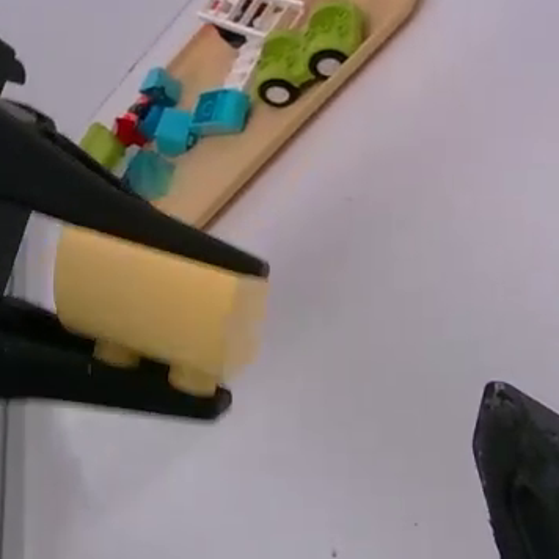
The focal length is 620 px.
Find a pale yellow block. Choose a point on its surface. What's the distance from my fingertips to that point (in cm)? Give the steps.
Where the fingertips would meet: pixel (226, 421), depth ~ 9.5 cm
Pale yellow block: pixel (182, 313), depth ~ 10.9 cm
Ahead = object depth - fingertip depth = 10.9 - 9.5 = 1.4 cm
Right of the fingertips ~ -0.8 cm
Down from the fingertips ~ -1.4 cm
Distance = sqrt(ahead**2 + right**2 + down**2) = sqrt(1.4**2 + (-0.8)**2 + (-1.4)**2) = 2.1 cm
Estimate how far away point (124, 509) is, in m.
0.372
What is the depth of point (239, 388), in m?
0.357
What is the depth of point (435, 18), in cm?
40.9
